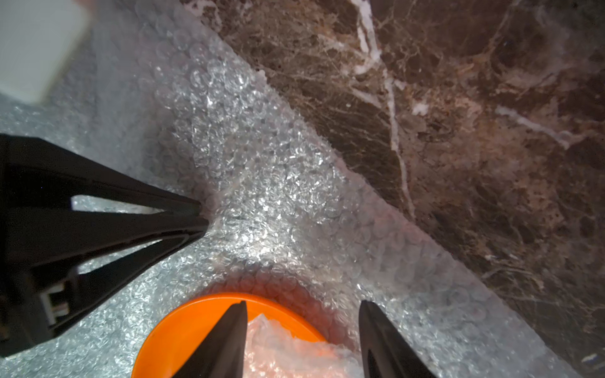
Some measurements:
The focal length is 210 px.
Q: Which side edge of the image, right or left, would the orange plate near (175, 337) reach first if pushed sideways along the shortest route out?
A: Left.
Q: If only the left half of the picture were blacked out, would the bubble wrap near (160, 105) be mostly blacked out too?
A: Yes.
